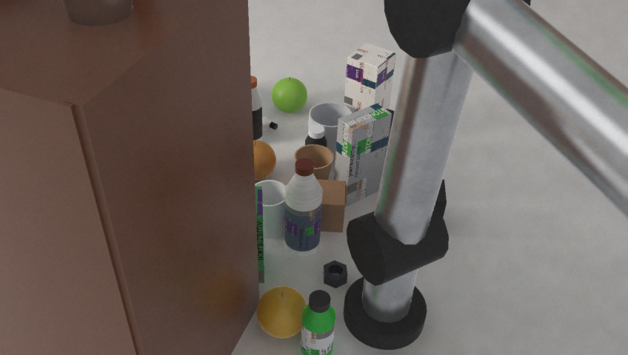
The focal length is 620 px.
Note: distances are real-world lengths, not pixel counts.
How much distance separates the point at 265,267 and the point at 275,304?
0.15 meters

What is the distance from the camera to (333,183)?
1118 mm

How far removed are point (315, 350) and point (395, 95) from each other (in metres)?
0.76

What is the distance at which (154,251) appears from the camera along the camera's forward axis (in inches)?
23.69

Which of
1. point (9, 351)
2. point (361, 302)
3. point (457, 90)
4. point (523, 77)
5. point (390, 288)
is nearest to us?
point (523, 77)

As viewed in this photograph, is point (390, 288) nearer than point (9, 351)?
No

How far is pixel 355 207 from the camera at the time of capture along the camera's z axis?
1.17 metres

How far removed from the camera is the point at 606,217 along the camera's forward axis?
3.849 feet

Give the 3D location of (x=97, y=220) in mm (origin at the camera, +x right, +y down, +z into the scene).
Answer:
(-182, 36, 516)

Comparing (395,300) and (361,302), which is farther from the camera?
(361,302)

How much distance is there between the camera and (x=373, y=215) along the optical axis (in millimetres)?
836

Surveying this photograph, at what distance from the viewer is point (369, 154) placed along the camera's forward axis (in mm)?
1122

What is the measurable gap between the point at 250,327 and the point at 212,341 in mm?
137

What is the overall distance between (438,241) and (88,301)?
17.95 inches

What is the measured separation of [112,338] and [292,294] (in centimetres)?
33.2

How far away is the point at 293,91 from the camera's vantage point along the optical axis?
4.451 ft

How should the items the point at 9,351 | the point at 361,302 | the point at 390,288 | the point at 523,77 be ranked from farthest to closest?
the point at 361,302 → the point at 390,288 → the point at 9,351 → the point at 523,77

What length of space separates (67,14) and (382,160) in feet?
2.35

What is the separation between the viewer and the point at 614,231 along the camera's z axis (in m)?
1.14

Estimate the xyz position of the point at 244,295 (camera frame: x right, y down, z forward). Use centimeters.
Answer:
(-10.3, 17.3, 90.3)

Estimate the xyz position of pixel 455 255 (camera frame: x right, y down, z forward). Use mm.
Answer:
(250, 138, 1085)

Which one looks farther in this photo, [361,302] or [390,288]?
[361,302]

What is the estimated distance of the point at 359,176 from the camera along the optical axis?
3.748ft
